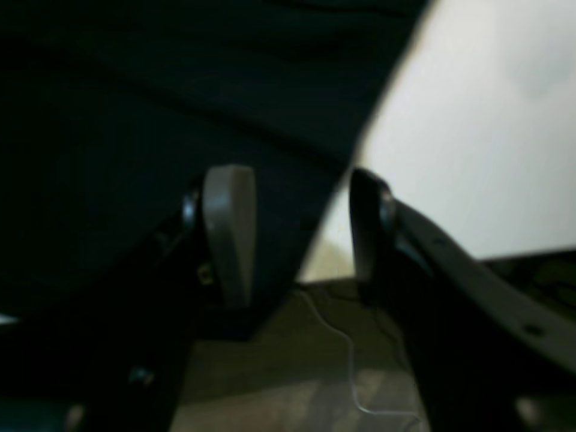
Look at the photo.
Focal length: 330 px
<question>closer to camera: the spot at [521, 94] or the spot at [200, 95]?
[A] the spot at [200, 95]
[B] the spot at [521, 94]</question>
<answer>[A] the spot at [200, 95]</answer>
<question>Find the distance between the spot at [190, 116] and the camera.
[A] 5.8 inches
[B] 17.9 inches
[C] 10.2 inches</question>
<answer>[A] 5.8 inches</answer>
<question>What's the distance from my viewpoint to the spot at [542, 131]?
[A] 7.1 inches
[B] 3.6 inches</question>
<answer>[A] 7.1 inches</answer>
<question>Roughly how far is the spot at [200, 95] from the spot at [190, 116] in the actual scene?</question>
<answer>0.4 inches</answer>
<question>Find the distance between the spot at [544, 52] and the camera.
[A] 7.0 inches
[B] 4.6 inches</question>
<answer>[A] 7.0 inches</answer>
<question>Estimate how far from the lens the spot at [306, 181] is.
[A] 6.2 inches
[B] 12.9 inches
[C] 26.9 inches</question>
<answer>[A] 6.2 inches</answer>
